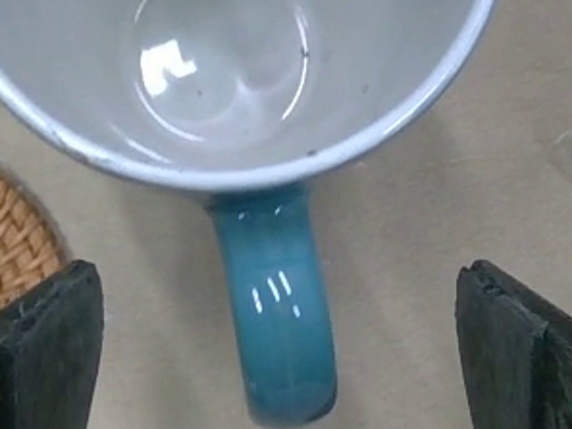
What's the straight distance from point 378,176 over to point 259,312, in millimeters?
98 mm
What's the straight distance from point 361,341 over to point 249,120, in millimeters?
64 mm
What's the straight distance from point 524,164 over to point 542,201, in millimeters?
11 mm
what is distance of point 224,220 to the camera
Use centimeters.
12.6 cm
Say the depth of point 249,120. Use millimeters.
215 mm
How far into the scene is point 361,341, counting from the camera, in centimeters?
21.6 cm
